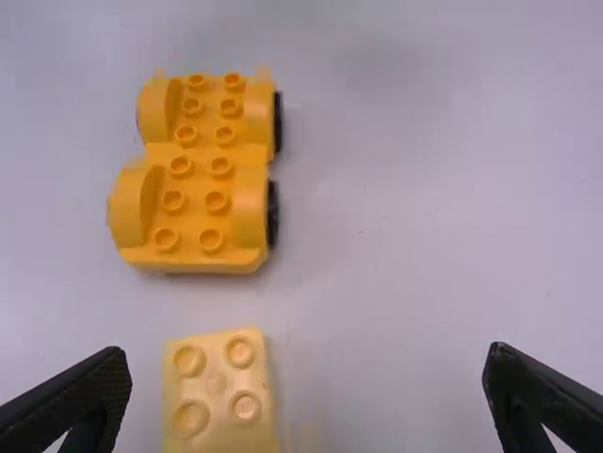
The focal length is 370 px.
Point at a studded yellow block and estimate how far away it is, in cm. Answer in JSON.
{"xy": [219, 406], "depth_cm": 11.3}
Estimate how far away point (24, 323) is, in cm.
14.1
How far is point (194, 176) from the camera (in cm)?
14.6
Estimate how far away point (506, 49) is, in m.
0.22
